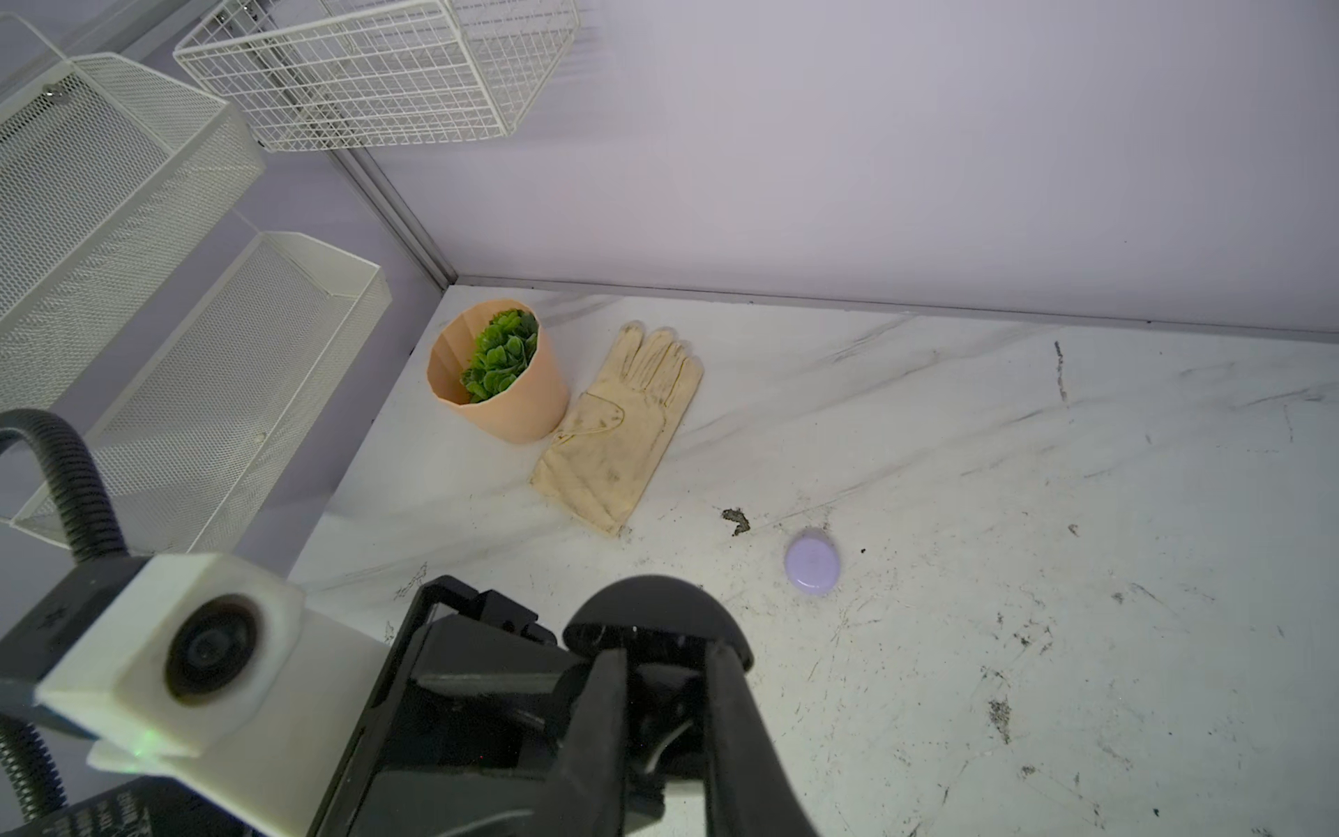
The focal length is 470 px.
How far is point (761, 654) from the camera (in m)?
0.43
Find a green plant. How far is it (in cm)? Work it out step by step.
Location: (504, 344)
Edge pixels: (468, 390), (533, 315)
Span in the image = sqrt((533 - 468)**2 + (390 - 315)**2) = 99 px
True span ~ 10.6 cm
Depth = focal length * true span / span in the image = 470 * 10.6 / 99 = 50.3 cm
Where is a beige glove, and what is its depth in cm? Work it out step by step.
Location: (602, 457)
Edge pixels: (571, 510), (672, 338)
Span in the image = sqrt((672 - 571)**2 + (510 - 338)**2) = 199 px
True span ~ 23.6 cm
Depth = focal length * true span / span in the image = 470 * 23.6 / 199 = 55.7 cm
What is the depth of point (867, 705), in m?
0.40
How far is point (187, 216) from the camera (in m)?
0.37
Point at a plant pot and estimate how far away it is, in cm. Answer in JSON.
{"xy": [523, 413], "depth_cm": 52.5}
